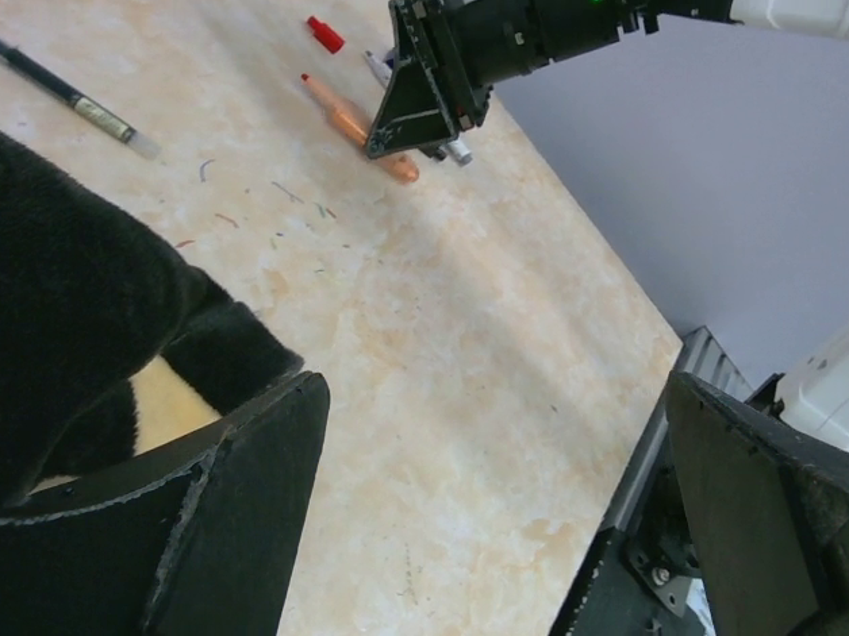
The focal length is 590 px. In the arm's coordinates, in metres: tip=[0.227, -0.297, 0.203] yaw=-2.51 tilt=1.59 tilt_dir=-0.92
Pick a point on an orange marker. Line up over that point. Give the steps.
Orange marker: pixel (348, 119)
Spot straight below the gripper: (229, 573)
Error right in the image ~ -0.017 m, ignoring height (the point only appears right of the landing spot because of the viewpoint)
Error up in the image ~ 0.344 m
Image right, in the arm's axes = (cos(yaw), sin(yaw)) = (cos(-2.51), sin(-2.51)) = (-0.807, -0.590)
Image up, in the arm's axes = (-sin(yaw), cos(yaw)) = (0.590, -0.807)
Move = error right * image right + error up * image up = -0.017 * (-0.807, -0.590) + 0.344 * (0.590, -0.807) = (0.217, -0.268) m
Goal = tip + move = (0.227, -0.297) + (0.217, -0.268) = (0.444, -0.565) m
Length of the move = sqrt(0.217**2 + (-0.268)**2) = 0.345 m
Lined up before moving (within 0.02 m)? 0.345 >= 0.02, so no
